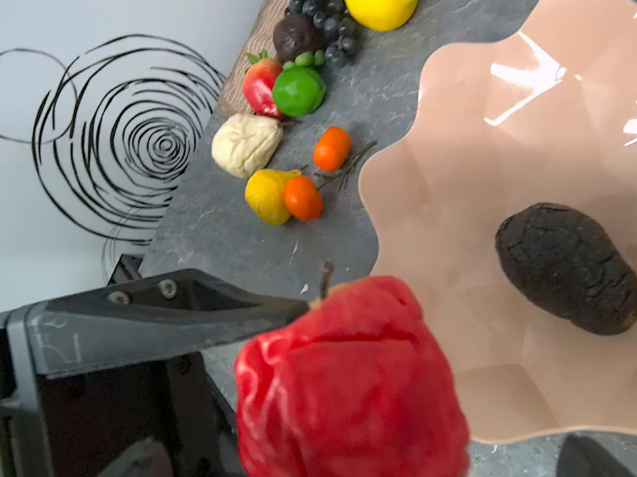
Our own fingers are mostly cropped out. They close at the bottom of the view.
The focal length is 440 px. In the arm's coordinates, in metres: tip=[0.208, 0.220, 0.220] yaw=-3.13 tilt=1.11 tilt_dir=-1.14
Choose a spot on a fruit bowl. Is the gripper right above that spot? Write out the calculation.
Fruit bowl: at (628, 113)
Spot straight below the gripper: (421, 460)
Offset right in the image ≈ 0.063 m
Offset up in the image ≈ 0.174 m
Image right, in the arm's axes = (cos(yaw), sin(yaw)) = (cos(-3.13), sin(-3.13)) = (-1.000, -0.012)
Image up, in the arm's axes = (-sin(yaw), cos(yaw)) = (0.012, -1.000)
Move = offset right × image right + offset up × image up = 0.063 × (-1.000, -0.012) + 0.174 × (0.012, -1.000) = (-0.061, -0.175) m
Target = tip + move = (0.208, 0.220) + (-0.061, -0.175) = (0.147, 0.045) m
Distance to move = √((-0.061)² + (-0.175)²) = 0.185 m
Lined up (within 0.02 m)? 0.185 ≥ 0.02, so no
